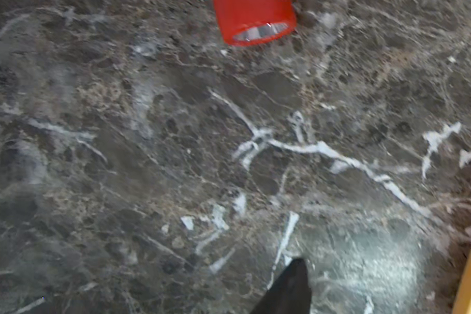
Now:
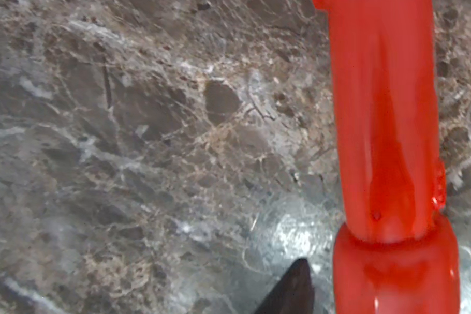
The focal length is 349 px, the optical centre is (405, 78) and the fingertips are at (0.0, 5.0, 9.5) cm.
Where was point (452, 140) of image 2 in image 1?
out of view
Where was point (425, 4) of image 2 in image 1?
out of view
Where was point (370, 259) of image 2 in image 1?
out of view
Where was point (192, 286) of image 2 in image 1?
[149, 87]
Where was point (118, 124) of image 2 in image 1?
out of view
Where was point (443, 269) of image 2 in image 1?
out of view
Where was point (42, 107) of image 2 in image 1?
out of view
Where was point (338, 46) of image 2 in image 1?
out of view
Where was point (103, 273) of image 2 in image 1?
[91, 96]
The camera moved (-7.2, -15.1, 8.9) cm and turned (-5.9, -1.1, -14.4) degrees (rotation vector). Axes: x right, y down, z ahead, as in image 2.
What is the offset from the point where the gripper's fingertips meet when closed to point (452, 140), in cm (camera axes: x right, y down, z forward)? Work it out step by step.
Match in image 1: out of view, so can't triangulate
Estimated depth ≈ 14.5 cm
Right of the camera ≈ 1.9 cm
Down from the camera ≈ 2.4 cm
Offset = (right, down, depth) − fingertips = (1.9, 2.4, 14.5) − (0.0, 5.0, 9.5) = (1.9, -2.6, 5.0) cm
Between the fingers? no
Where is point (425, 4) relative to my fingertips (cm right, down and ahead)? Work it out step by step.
Match in image 1: out of view, so can't triangulate
Estimated depth ≈ 11.3 cm
Right of the camera = (x − centre x) × depth / focal length = (425 − 405) × 11.3 / 349 = 0.6 cm
Down from the camera = (y − centre y) × depth / focal length = (4 − 78) × 11.3 / 349 = -2.4 cm
Offset = (right, down, depth) − fingertips = (0.6, -2.4, 11.3) − (0.0, 5.0, 9.5) = (0.6, -7.4, 1.8) cm
Between the fingers? no
